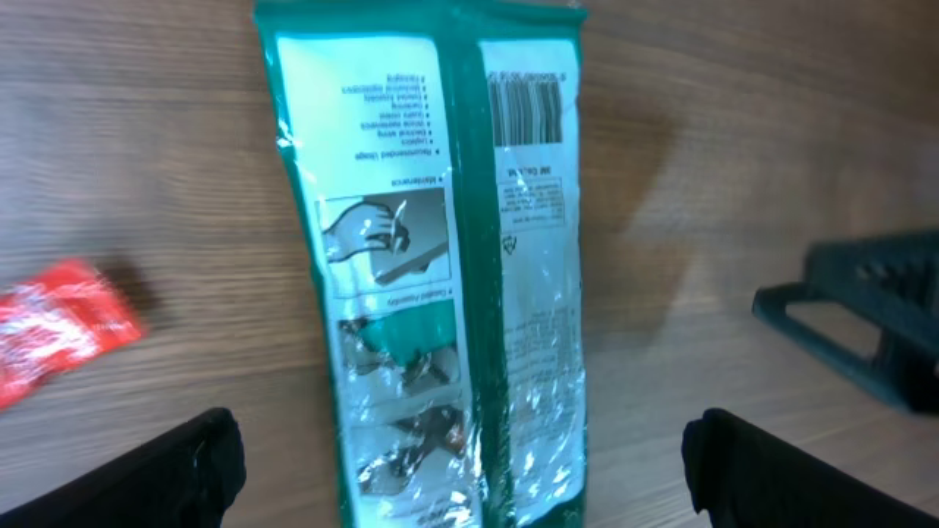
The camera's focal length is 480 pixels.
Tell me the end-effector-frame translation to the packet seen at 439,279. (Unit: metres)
0.012 to the left, 0.021 down and 0.106 forward

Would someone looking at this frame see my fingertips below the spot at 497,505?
no

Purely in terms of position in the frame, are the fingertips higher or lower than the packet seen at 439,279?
lower

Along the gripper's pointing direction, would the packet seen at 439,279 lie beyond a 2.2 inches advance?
yes

